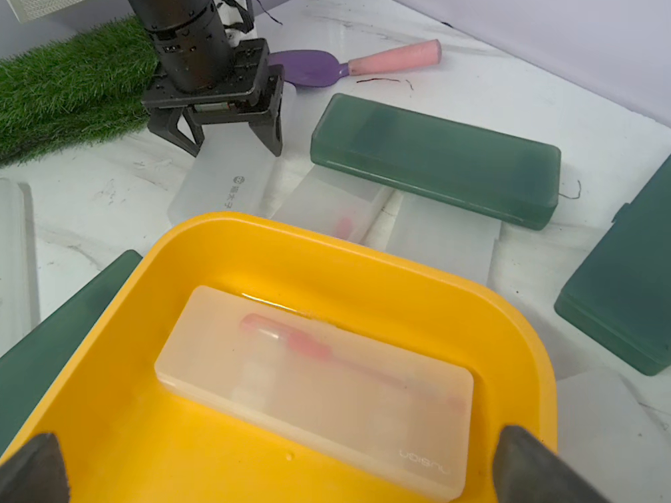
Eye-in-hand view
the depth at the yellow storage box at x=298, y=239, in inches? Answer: Close to 11.8 in.
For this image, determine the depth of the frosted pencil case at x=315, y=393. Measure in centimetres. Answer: Approximately 27.6 cm.
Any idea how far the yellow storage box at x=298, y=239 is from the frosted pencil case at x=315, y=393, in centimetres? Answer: About 9.1 cm apart.
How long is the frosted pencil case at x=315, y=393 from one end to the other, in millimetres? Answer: It comes to about 193 mm.
